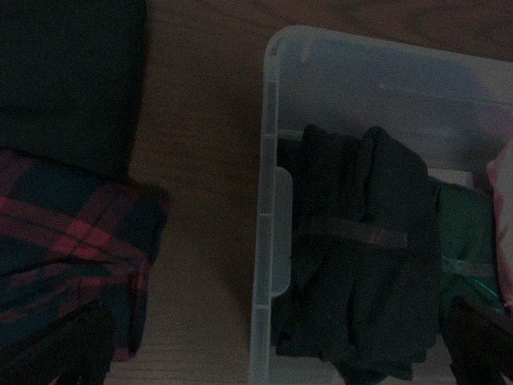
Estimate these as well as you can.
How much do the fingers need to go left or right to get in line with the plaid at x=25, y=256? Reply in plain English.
With respect to the gripper tips, the lateral displacement of the plaid at x=25, y=256 is 18 cm to the left.
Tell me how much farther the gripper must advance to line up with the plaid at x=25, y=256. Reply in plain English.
Counting only the direction the gripper points, the plaid at x=25, y=256 is ahead of the jaw tips by 13 cm.
